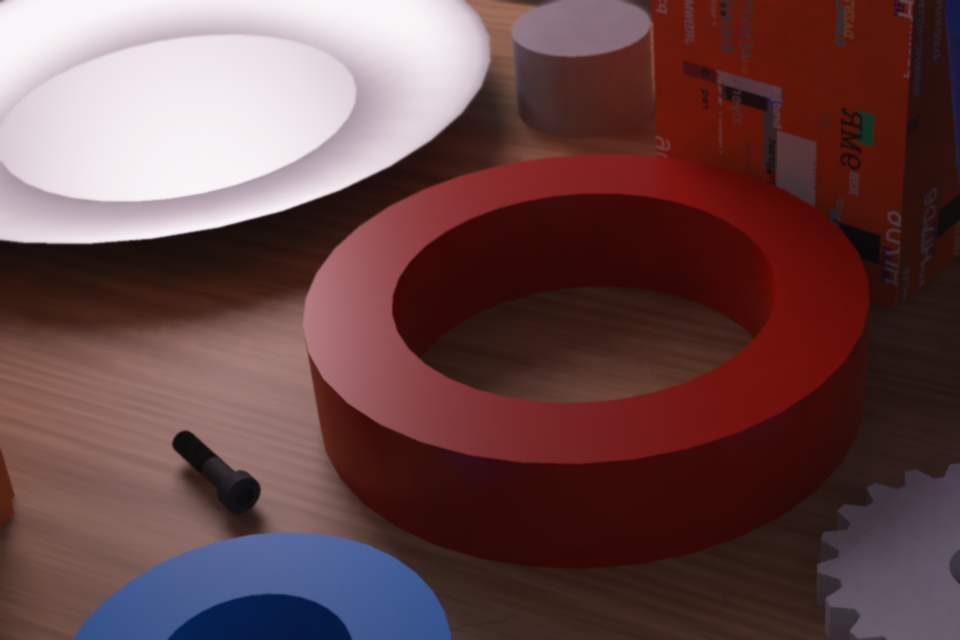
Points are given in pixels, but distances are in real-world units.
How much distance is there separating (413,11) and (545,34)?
0.060m

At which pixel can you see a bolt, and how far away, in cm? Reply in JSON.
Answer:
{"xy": [218, 473], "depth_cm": 33.5}

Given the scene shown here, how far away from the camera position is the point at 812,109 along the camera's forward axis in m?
0.361

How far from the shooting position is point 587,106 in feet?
1.458

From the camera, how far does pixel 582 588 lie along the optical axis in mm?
308

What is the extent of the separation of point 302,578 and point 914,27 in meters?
0.158

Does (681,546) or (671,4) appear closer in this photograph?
(681,546)

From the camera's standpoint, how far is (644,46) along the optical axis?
0.445 metres

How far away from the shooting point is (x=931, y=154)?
14.16 inches

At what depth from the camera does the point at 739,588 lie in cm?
30.5

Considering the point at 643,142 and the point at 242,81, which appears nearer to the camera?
the point at 643,142

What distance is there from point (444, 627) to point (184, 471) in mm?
90

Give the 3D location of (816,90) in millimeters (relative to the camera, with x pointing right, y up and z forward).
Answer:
(69, 47, 358)

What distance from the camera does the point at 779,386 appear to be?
31.3 centimetres

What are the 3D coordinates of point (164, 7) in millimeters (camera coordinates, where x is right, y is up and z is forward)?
(-94, 93, 521)

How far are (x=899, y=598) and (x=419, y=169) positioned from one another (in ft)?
0.640

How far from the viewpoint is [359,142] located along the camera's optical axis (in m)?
0.434

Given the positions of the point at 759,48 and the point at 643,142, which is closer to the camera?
the point at 759,48
